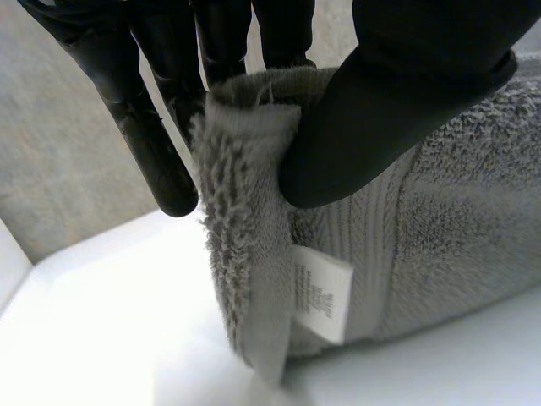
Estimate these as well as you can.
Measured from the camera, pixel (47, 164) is sixty-three centimetres away.
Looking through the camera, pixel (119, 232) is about sixty-five centimetres away.
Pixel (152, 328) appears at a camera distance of thirty-six centimetres.
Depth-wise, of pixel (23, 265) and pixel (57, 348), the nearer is pixel (57, 348).
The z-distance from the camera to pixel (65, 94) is sixty-one centimetres.
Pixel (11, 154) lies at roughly sixty centimetres from the camera.
